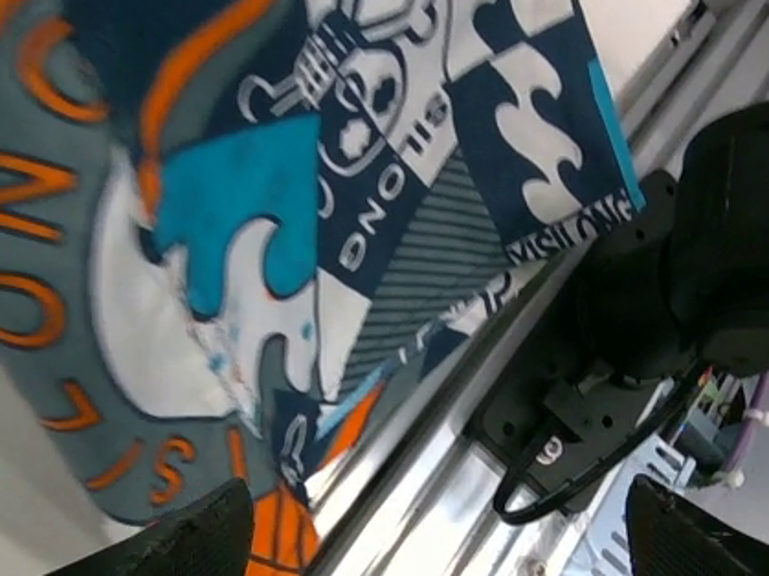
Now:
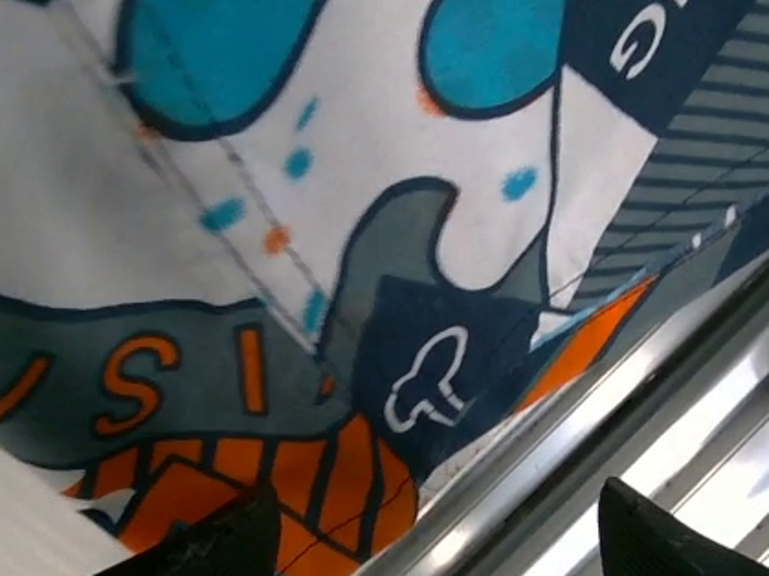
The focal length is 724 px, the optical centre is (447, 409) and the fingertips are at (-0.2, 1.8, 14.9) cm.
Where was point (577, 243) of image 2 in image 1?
[335, 361]
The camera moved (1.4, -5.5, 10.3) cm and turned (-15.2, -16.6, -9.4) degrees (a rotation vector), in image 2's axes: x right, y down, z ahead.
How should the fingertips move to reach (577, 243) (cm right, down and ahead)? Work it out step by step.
In image 1: (335, 361)
Lens distortion: small
Without the rotation = (335, 361) rotated by (15.2, 16.6, 9.4) degrees = (573, 158)
Parallax in y = 158 - 243 = -85 px
Pixels from centre = 158 - 409 = -251 px
Depth = (focal length × move down - pixels from centre × move ahead) / parallax = (724 × (-5.5) - (-251) × 10.3) / (-85) = (-3982 - (-2585.3)) / (-85) = -1396.7 / (-85) = 16.4 cm
Right of the camera = (x - centre x) × depth / focal length = (577 - 447) × 16.4 / 724 = 2.9 cm
Down from the camera = (y - centre y) × depth / focal length = (243 - 409) × 16.4 / 724 = -3.8 cm
Offset = (right, down, depth) - fingertips = (2.9, -3.8, 16.4) - (-0.2, 1.8, 14.9) = (3.1, -5.6, 1.5) cm
Between the fingers? no
